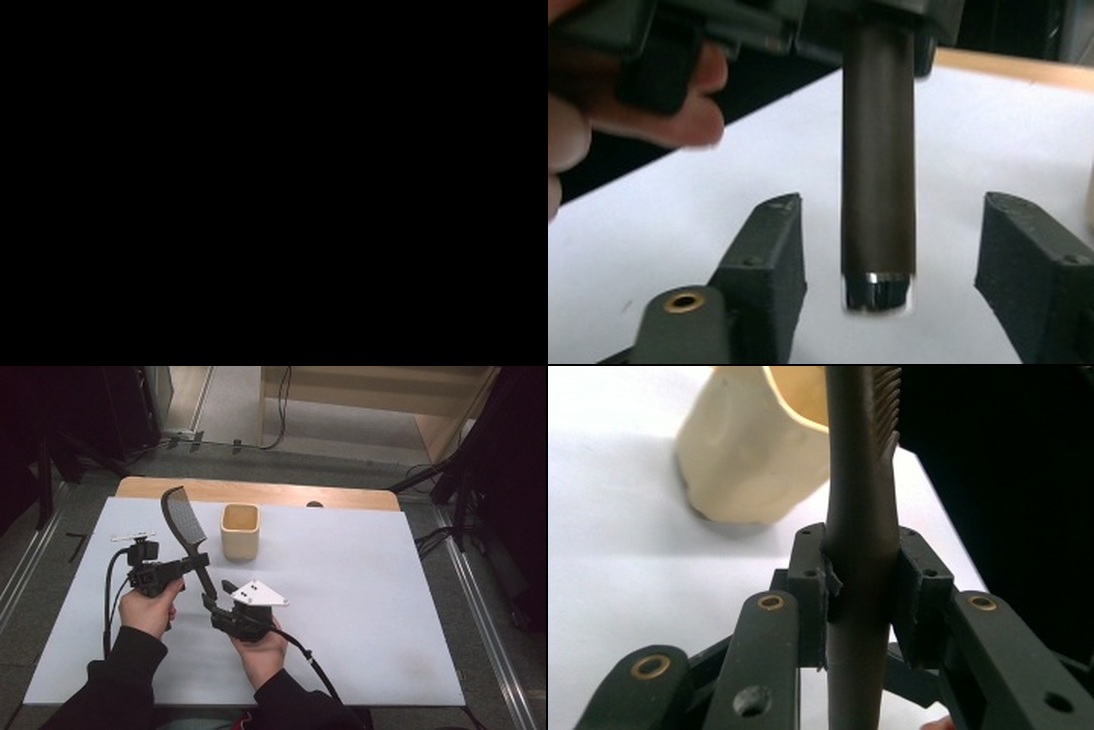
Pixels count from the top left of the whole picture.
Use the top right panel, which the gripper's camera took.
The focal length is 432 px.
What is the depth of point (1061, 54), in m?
1.620
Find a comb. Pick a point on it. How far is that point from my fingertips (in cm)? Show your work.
Where the fingertips would meet: pixel (895, 261), depth ≈ 11.2 cm
Comb: pixel (879, 186), depth ≈ 10.6 cm
Ahead = object depth − fingertip depth = 10.6 − 11.2 = -0.6 cm
Right of the fingertips ≈ -0.5 cm
Down from the fingertips ≈ -1.9 cm
Total distance = √(ahead² + right² + down²) = √((-0.6)² + (-0.5)² + (-1.9)²) = 2.1 cm
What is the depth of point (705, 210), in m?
0.300
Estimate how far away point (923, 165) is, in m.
0.307
